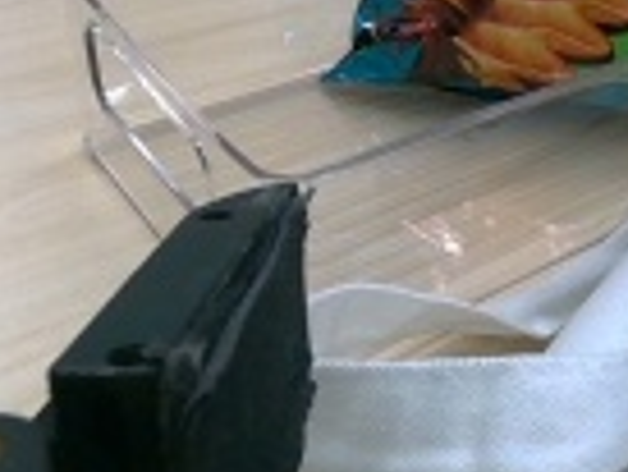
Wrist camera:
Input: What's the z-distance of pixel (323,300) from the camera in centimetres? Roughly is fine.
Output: 24
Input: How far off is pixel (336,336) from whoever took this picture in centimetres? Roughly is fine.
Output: 25
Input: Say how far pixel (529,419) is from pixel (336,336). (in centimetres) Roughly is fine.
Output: 10
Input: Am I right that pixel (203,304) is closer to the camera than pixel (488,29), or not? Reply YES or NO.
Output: YES
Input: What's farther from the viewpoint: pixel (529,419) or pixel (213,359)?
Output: pixel (529,419)
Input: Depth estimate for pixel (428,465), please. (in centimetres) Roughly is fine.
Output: 16
